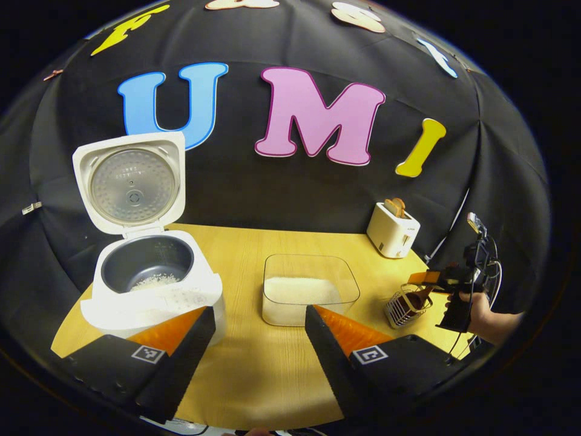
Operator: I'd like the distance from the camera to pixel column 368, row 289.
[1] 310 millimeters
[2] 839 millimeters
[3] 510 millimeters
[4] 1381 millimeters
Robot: [3]
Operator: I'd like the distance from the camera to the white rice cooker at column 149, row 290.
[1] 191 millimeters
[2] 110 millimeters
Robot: [1]
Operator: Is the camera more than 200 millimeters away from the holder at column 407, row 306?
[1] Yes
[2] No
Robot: [1]
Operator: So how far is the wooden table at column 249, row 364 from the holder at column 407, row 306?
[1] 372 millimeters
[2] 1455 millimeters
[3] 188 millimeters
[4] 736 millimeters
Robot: [1]
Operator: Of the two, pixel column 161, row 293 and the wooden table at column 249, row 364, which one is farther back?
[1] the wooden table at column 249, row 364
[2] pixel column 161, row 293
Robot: [1]
